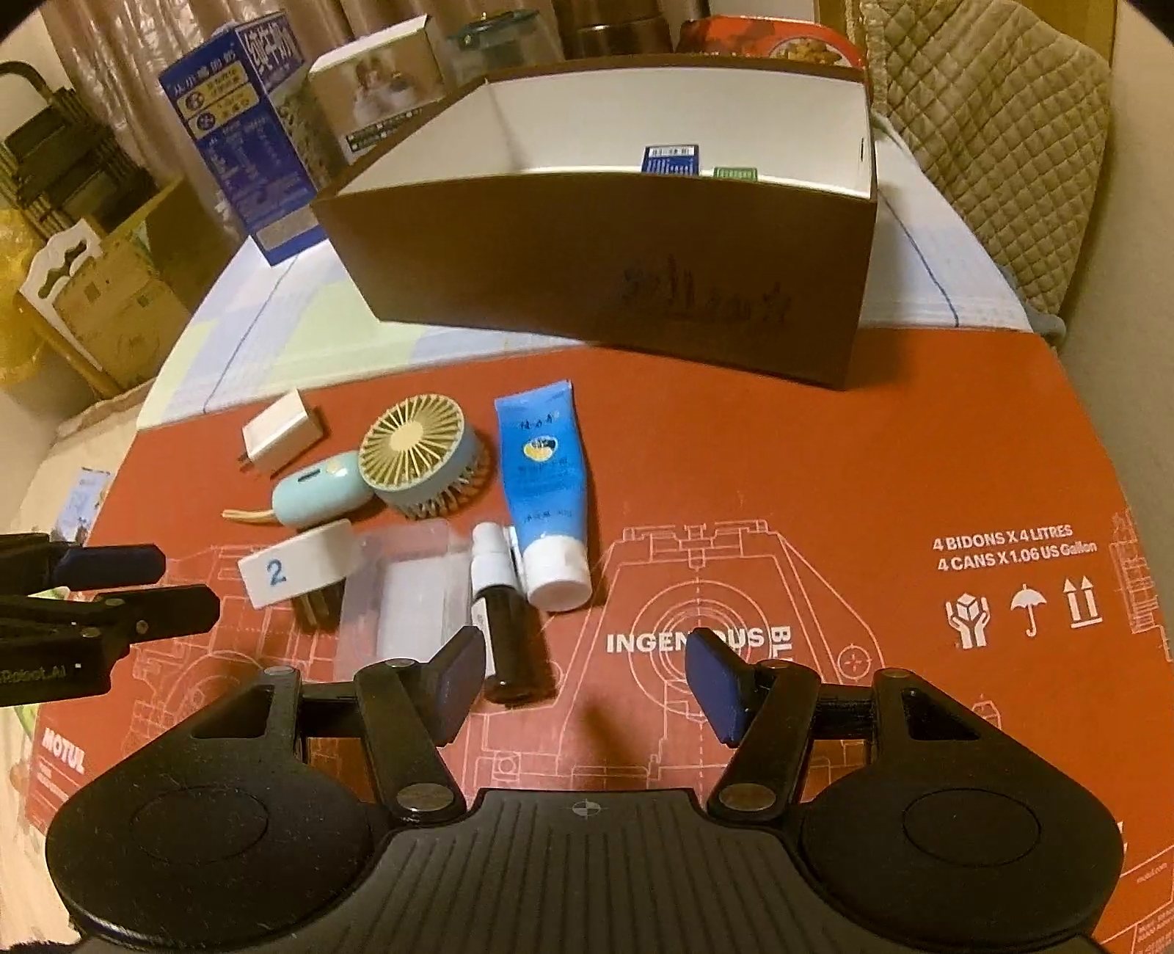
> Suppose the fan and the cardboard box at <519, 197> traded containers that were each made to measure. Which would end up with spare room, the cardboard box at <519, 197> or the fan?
the fan
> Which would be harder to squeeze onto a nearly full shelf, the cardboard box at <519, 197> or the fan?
the cardboard box
